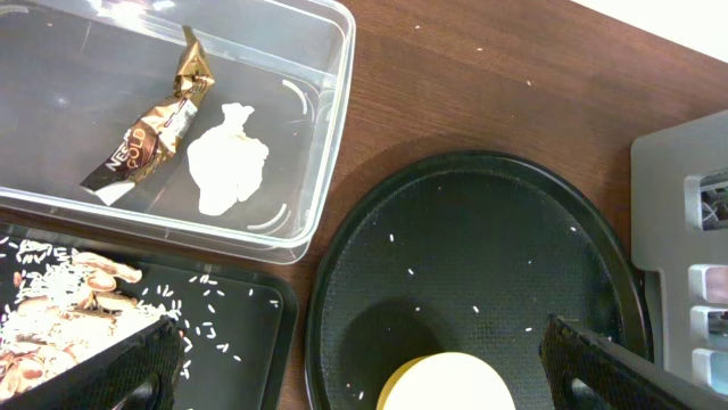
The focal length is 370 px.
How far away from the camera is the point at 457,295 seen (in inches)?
14.24

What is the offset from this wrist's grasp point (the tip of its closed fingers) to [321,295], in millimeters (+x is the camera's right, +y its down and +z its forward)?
(-37, 45, 229)

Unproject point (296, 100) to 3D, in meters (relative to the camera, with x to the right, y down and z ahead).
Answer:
(-0.067, -0.102, 0.359)

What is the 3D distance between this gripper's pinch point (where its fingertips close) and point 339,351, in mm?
247

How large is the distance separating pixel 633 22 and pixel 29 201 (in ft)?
2.379

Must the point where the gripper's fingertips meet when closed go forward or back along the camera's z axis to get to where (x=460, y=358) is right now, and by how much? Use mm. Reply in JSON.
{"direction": "forward", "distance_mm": 205}

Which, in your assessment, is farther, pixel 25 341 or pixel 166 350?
pixel 25 341

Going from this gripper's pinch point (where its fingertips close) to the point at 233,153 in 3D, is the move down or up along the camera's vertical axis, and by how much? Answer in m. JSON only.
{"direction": "up", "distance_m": 0.076}

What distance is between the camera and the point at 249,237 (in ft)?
1.035

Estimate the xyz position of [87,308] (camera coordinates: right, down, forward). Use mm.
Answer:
(-214, 79, 281)

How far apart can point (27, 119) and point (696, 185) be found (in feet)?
2.087

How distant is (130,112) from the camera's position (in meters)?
0.319

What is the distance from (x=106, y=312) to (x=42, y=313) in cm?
4.1

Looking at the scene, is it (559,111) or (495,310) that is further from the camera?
(559,111)

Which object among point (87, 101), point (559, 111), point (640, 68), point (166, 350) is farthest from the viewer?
point (640, 68)

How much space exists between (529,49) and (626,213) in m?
0.234

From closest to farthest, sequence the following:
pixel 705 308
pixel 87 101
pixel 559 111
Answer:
pixel 87 101 → pixel 705 308 → pixel 559 111

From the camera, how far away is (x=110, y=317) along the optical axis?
0.283 metres

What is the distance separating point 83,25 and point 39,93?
0.073m

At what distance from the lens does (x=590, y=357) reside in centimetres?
7.5

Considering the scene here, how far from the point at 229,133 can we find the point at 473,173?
0.246 meters

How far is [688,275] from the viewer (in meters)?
0.370

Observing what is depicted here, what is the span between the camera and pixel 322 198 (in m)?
0.282

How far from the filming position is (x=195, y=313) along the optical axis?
0.990 ft

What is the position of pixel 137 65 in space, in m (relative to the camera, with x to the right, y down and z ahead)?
(-0.204, -0.126, 0.328)

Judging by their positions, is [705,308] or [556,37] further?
[556,37]

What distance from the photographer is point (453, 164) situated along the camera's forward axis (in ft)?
1.246
